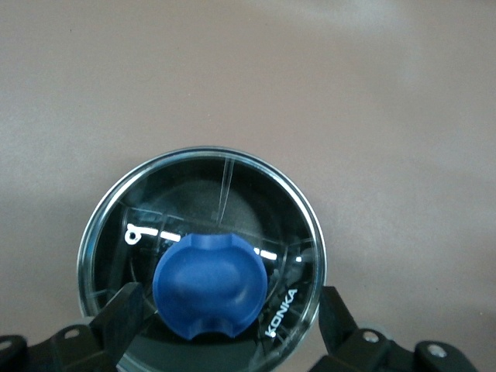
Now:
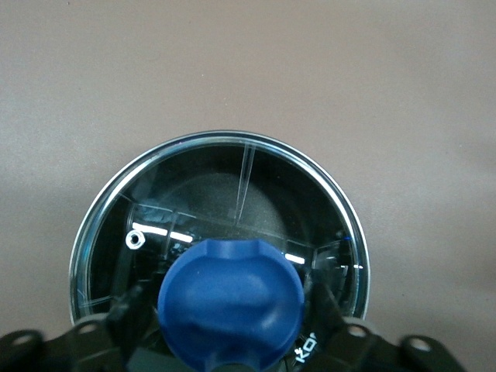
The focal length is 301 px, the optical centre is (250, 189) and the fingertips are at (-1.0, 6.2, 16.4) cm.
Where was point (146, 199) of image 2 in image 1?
[140, 203]
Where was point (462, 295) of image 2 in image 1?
[415, 285]
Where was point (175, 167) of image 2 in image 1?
[165, 175]
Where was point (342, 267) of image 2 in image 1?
[304, 259]
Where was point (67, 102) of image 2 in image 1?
[68, 118]
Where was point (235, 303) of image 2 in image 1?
[213, 284]
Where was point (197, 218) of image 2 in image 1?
[184, 220]
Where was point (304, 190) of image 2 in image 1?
[276, 196]
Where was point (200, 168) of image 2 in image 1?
[187, 176]
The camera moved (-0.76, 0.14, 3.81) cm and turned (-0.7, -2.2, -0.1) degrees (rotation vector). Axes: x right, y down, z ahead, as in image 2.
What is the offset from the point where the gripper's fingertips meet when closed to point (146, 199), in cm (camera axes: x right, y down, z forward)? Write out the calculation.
In image 1: (140, 203)
Lens distortion: small
Without the rotation = (140, 203) rotated by (0.7, 2.2, 0.1) degrees = (153, 199)
Parallax in x = 153 - 146 = 7 px, too small to triangulate
Estimated depth ≈ 20.8 cm
Right of the camera = (x - centre x) * depth / focal length = (146 - 250) * 20.8 / 301 = -7.2 cm
Down from the camera = (y - centre y) * depth / focal length = (199 - 189) * 20.8 / 301 = 0.7 cm
From the fingertips = (right, down, depth) - fingertips = (-7.2, 0.7, 20.8) - (-1.0, 6.2, 16.4) = (-6.2, -5.5, 4.4) cm
Between the fingers? no
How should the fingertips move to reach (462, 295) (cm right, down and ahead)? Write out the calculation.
In image 1: (415, 285)
Lens distortion: small
Without the rotation = (415, 285) rotated by (0.7, 2.2, 0.1) degrees = (430, 283)
Parallax in x = 430 - 462 = -32 px
Pixels from centre = 430 - 250 = 180 px
Depth = (focal length * move right - pixels from centre * move ahead) / parallax = (301 * (-0.76) - 180 * 3.81) / (-32) = (-228.76 - 685.8) / (-32) = -914.56 / (-32) = 28.6 cm
Right of the camera ≈ 20.4 cm
Down from the camera ≈ 10.2 cm
From the fingertips = (right, down, depth) - fingertips = (20.4, 10.2, 28.6) - (-1.0, 6.2, 16.4) = (21.4, 4.0, 12.2) cm
Between the fingers? no
